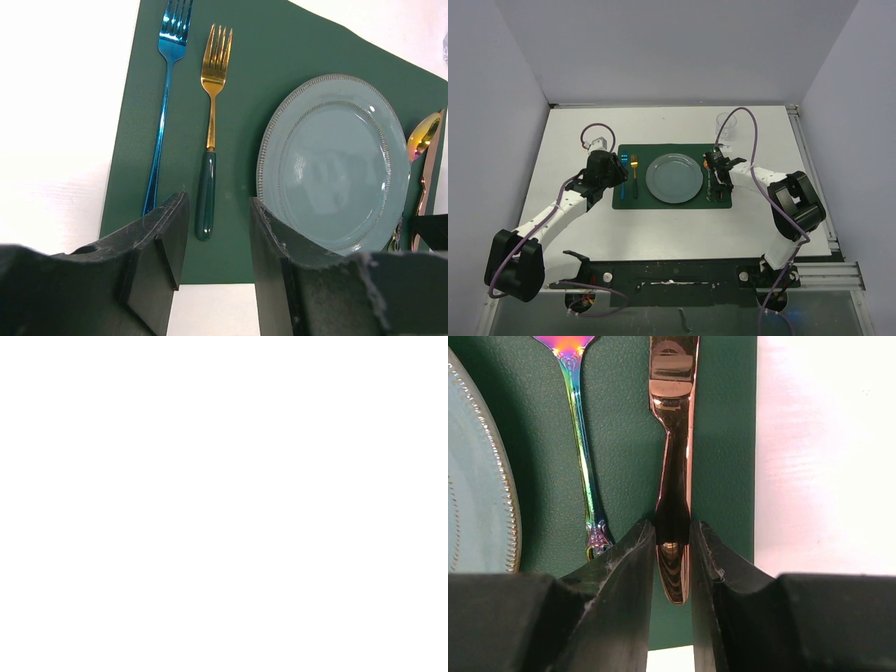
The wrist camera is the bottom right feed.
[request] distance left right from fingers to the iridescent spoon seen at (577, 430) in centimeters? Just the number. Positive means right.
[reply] -4.1
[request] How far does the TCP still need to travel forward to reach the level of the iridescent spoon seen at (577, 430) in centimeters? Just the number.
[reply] 2.2
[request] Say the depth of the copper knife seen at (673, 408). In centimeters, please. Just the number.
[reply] 13.0
